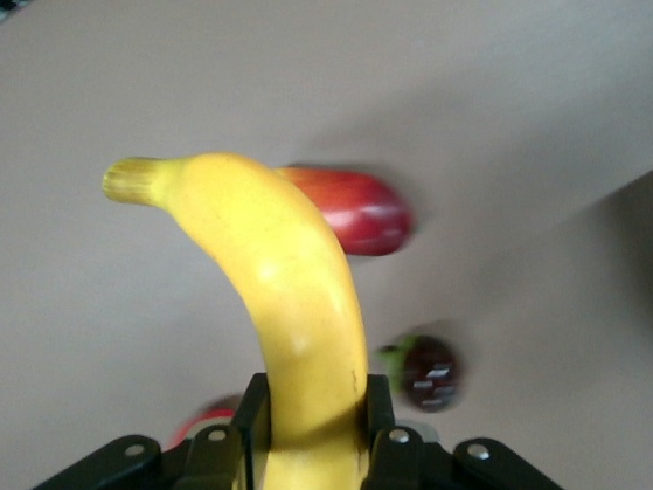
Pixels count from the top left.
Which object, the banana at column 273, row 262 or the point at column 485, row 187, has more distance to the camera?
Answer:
The point at column 485, row 187.
